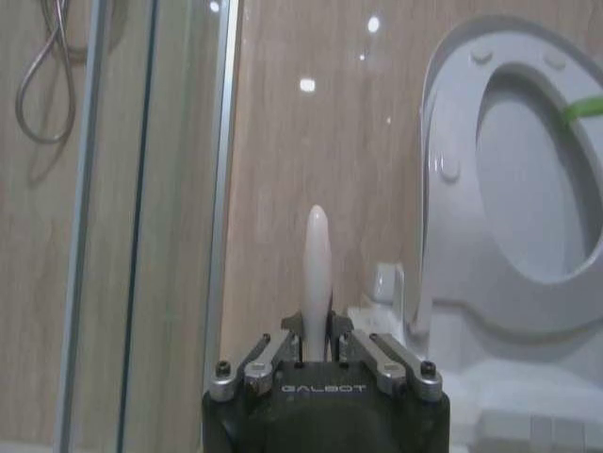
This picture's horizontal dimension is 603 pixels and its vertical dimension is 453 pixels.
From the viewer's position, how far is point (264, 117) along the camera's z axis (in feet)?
3.02

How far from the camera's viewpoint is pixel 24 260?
82.2 cm

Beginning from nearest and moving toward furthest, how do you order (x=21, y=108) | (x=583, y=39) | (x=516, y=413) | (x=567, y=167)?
(x=516, y=413), (x=567, y=167), (x=21, y=108), (x=583, y=39)

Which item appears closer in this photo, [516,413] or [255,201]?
[516,413]

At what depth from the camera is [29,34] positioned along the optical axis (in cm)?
84.5

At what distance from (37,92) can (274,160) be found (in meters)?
0.66

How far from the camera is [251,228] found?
895 millimetres

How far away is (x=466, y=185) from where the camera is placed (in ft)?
1.67

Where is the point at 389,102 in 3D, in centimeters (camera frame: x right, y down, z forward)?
(25.1, -28.6, 90.3)

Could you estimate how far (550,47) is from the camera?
23.73 inches

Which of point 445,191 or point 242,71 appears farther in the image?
point 242,71

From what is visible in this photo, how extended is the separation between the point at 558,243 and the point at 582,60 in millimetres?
279

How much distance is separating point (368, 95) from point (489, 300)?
0.58m

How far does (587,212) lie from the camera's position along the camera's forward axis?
1.708 ft

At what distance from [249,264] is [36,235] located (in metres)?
0.57

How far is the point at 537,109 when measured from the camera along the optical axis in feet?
1.95

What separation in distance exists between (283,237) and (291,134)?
0.23 m

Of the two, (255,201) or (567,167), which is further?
(255,201)

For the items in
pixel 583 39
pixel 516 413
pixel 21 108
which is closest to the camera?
pixel 516 413

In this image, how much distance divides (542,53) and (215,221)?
0.82m

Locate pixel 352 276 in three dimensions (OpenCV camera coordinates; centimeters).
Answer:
(13.2, 9.3, 83.9)

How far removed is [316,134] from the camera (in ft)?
2.97

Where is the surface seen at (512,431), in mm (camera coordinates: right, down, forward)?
(305, 220, 447)
